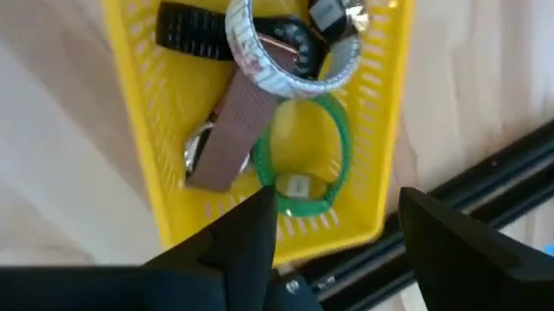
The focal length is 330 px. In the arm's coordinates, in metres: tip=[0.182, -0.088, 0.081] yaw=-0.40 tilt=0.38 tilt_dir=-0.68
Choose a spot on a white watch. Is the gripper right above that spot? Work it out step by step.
White watch: at (249, 48)
Spot straight below the gripper: (264, 103)
Error right in the picture ≈ -0.017 m
Error up in the picture ≈ 0.042 m
Picture right, in the arm's axes = (cos(yaw), sin(yaw)) = (cos(-0.40), sin(-0.40)) = (0.921, -0.389)
Picture up, in the arm's axes = (-sin(yaw), cos(yaw)) = (0.389, 0.921)
Move = error right · picture right + error up · picture up = -0.017 · (0.921, -0.389) + 0.042 · (0.389, 0.921) = (0.001, 0.045) m
Goal = tip + move = (0.182, -0.088) + (0.001, 0.045) = (0.183, -0.043) m
Length of the move = √(0.001² + 0.045²) = 0.045 m
Lined up (within 0.02 m)? 0.045 ≥ 0.02, so no
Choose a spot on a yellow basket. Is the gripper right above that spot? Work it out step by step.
Yellow basket: at (134, 123)
Spot straight below the gripper: (264, 103)
Error right in the picture ≈ -0.061 m
Error up in the picture ≈ 0.019 m, ignoring height (the point only appears below the landing spot because of the viewpoint)
Picture right, in the arm's axes = (cos(yaw), sin(yaw)) = (cos(-0.40), sin(-0.40)) = (0.921, -0.389)
Picture up, in the arm's axes = (-sin(yaw), cos(yaw)) = (0.389, 0.921)
Move = error right · picture right + error up · picture up = -0.061 · (0.921, -0.389) + 0.019 · (0.389, 0.921) = (-0.049, 0.041) m
Goal = tip + move = (0.182, -0.088) + (-0.049, 0.041) = (0.133, -0.047) m
Length of the move = √((-0.049)² + 0.041²) = 0.064 m
Lined up (within 0.02 m)? 0.064 ≥ 0.02, so no
